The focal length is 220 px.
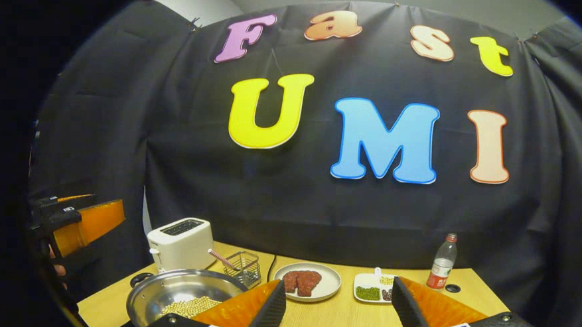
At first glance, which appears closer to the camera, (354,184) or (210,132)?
(354,184)

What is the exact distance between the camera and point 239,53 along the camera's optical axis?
0.833 m

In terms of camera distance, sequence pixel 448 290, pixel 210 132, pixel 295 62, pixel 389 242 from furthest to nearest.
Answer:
pixel 210 132 → pixel 295 62 → pixel 389 242 → pixel 448 290

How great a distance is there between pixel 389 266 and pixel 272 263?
40.8cm

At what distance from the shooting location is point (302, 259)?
0.697 m

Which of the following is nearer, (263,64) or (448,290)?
(448,290)

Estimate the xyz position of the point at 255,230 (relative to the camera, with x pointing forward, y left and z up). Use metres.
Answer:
(0.757, 0.140, -0.277)

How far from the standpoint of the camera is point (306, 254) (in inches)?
27.27

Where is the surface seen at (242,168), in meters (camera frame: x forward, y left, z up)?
(0.778, 0.180, -0.015)

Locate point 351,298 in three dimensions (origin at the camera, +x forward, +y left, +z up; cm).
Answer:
(45.0, -14.6, -41.0)

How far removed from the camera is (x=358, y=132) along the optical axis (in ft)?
2.128

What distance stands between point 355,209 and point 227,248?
1.724 ft

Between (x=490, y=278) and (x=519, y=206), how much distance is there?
34.8cm

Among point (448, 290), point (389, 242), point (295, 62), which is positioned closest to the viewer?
point (448, 290)

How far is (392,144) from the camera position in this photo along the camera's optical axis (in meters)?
0.610

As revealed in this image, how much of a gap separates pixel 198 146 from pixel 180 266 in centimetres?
54.4

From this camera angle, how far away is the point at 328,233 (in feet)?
2.193

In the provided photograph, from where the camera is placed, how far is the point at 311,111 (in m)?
0.707

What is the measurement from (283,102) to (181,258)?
652 mm

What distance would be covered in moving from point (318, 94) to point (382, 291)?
736 mm

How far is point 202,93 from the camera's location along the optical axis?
0.856 meters

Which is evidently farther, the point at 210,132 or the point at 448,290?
the point at 210,132

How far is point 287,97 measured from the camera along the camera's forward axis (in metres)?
0.738
